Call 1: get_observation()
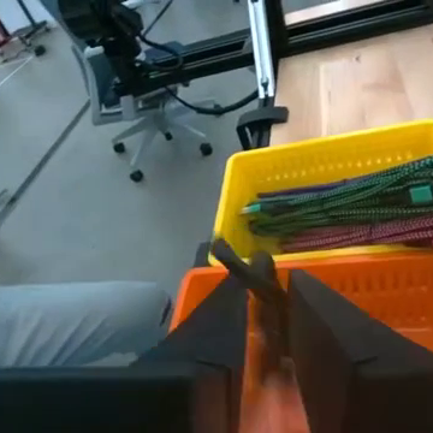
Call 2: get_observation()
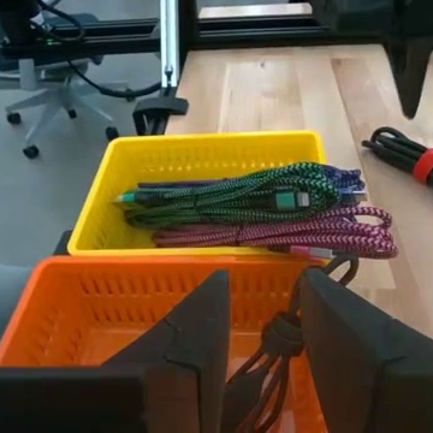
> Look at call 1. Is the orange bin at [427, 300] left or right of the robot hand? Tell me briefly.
Right for the orange bin at [427, 300].
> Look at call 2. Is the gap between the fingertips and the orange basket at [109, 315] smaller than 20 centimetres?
Yes.
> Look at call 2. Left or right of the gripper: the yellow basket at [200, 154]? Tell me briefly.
Left, as far as I can tell.
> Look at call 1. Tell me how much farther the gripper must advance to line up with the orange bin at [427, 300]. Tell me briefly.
Roughly 7.9 centimetres ahead of the tips.
